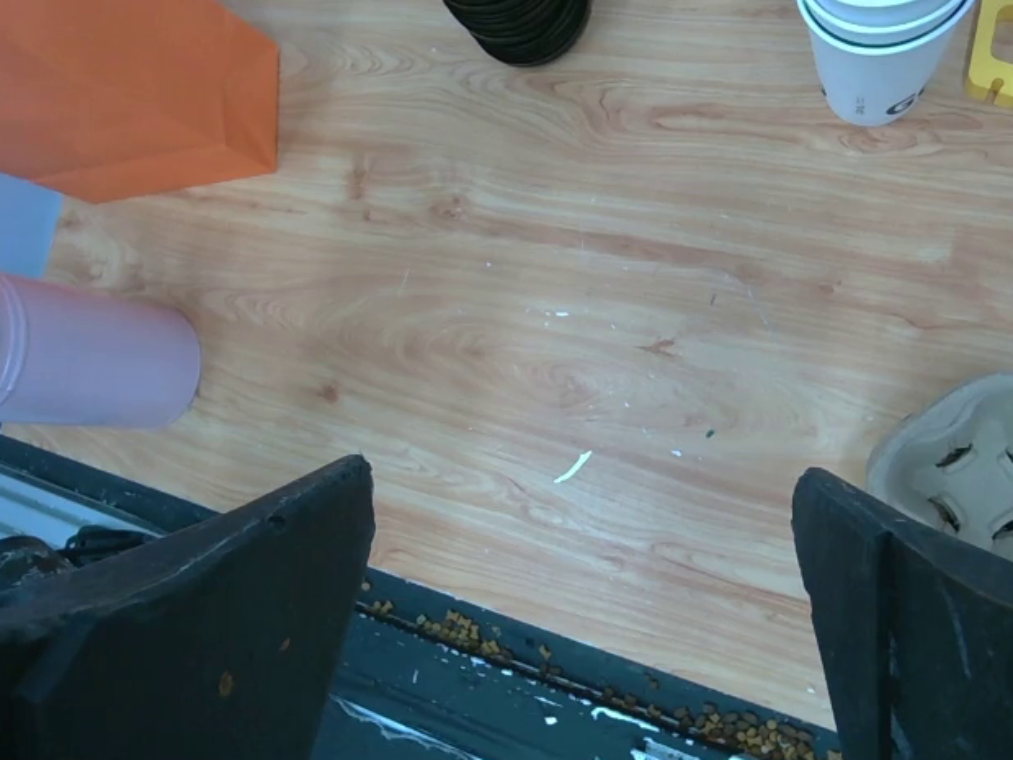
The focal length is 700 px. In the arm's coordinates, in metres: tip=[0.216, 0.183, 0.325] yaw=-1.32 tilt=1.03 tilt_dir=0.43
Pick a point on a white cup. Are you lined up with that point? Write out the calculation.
White cup: at (873, 77)
Spot straight below the gripper: (744, 476)
Offset right in the picture ≈ 0.082 m
Offset up in the picture ≈ 0.208 m
Picture right, in the arm's axes = (cos(yaw), sin(yaw)) = (cos(-1.32), sin(-1.32)) = (0.248, -0.969)
Picture up, in the arm's axes = (-sin(yaw), cos(yaw)) = (0.969, 0.248)
Move = offset right × picture right + offset up × picture up = 0.082 × (0.248, -0.969) + 0.208 × (0.969, 0.248) = (0.222, -0.028) m
Target = tip + move = (0.216, 0.183) + (0.222, -0.028) = (0.438, 0.155) m
Distance to move = √(0.222² + (-0.028)²) = 0.224 m
Lined up (within 0.02 m)? 0.224 ≥ 0.02, so no
